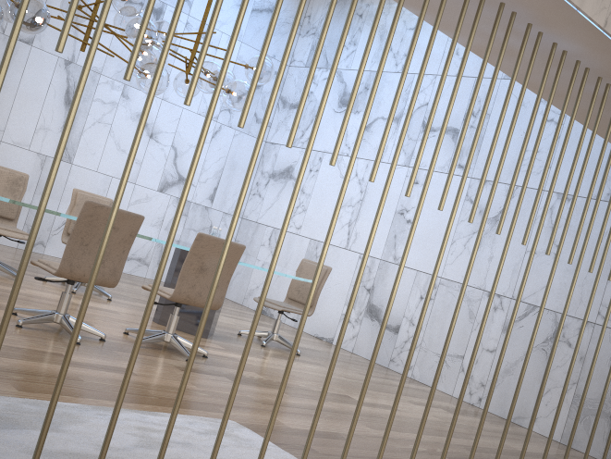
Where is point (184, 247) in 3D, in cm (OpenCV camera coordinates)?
(-99, 15, 668)

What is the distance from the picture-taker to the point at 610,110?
514 centimetres

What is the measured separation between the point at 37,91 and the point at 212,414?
665 centimetres

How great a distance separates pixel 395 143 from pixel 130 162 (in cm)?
848

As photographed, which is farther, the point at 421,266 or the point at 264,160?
the point at 264,160

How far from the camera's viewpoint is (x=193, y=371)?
608cm

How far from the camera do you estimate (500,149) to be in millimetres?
9672

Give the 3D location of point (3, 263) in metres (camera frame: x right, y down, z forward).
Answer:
(-2.94, 0.33, 7.93)

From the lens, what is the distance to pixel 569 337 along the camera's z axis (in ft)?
28.0

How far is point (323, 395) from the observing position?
3425 millimetres

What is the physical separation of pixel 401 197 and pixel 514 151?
1652 millimetres

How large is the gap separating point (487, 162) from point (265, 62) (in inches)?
164

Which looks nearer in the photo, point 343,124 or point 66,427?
point 343,124

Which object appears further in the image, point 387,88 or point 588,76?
point 387,88

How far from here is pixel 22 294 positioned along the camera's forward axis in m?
7.08

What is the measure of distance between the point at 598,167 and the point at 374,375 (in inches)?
198

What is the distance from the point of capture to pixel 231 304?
11863 mm

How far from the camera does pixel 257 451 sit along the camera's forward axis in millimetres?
4377

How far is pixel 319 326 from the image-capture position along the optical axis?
11.1 meters

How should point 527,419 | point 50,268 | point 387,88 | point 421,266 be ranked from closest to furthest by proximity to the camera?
point 50,268, point 527,419, point 421,266, point 387,88

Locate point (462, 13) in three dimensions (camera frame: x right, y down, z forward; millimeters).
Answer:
(681, -936, 3552)

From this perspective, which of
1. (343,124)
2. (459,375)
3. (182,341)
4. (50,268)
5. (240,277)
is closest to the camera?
(343,124)

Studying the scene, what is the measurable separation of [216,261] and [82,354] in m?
1.43
